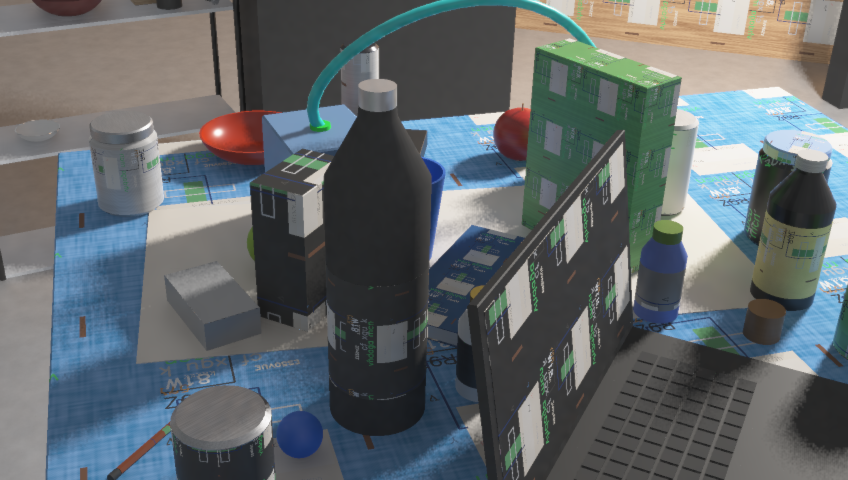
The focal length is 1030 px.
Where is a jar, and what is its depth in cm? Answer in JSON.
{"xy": [126, 163], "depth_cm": 121.5}
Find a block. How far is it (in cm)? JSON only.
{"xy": [212, 305], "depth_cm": 102.6}
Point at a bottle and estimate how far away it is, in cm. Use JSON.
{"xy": [377, 269], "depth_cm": 82.4}
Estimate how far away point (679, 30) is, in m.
4.188
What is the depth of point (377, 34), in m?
1.157
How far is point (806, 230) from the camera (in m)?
1.054
